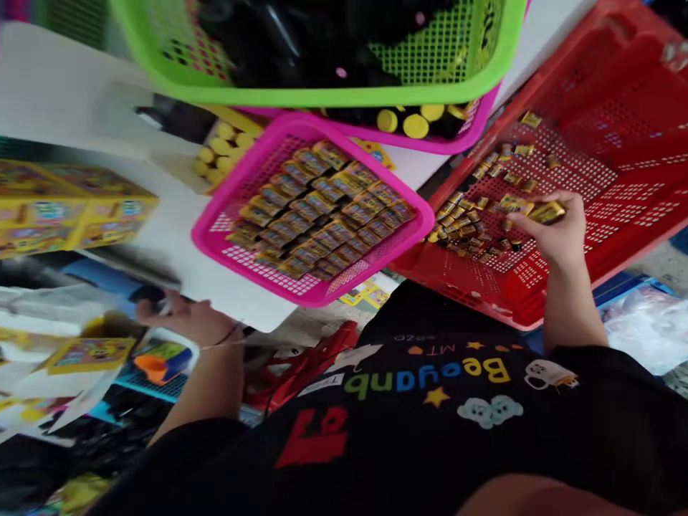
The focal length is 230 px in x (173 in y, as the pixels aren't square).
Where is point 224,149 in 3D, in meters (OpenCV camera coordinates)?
(-0.168, -0.220, 0.457)

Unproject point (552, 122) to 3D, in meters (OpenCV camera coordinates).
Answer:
(0.478, -0.444, 0.410)

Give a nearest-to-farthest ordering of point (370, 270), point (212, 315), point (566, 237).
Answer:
point (566, 237)
point (370, 270)
point (212, 315)

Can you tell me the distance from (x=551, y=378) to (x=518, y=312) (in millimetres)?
378

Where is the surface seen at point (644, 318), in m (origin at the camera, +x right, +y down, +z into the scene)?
(1.423, 0.412, 0.653)

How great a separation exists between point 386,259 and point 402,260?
0.115 metres

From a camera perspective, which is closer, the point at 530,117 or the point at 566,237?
the point at 566,237

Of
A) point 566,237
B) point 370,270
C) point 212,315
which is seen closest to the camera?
point 566,237

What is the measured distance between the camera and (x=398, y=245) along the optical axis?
1.233ft

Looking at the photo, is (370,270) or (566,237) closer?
(566,237)

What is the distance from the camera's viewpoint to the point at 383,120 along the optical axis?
298mm

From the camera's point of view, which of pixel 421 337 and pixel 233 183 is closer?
pixel 421 337

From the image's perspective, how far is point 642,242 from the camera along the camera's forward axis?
244 mm

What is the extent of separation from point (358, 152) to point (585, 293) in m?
0.398

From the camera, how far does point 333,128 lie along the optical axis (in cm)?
31.8

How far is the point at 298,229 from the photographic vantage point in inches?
17.94

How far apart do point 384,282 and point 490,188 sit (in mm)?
680

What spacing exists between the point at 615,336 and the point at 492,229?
1137 mm

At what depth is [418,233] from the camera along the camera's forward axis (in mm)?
340

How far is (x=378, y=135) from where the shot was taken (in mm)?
305

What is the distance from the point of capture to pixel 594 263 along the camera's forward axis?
320 mm

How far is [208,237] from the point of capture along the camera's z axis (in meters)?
0.503

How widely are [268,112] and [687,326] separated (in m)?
1.804
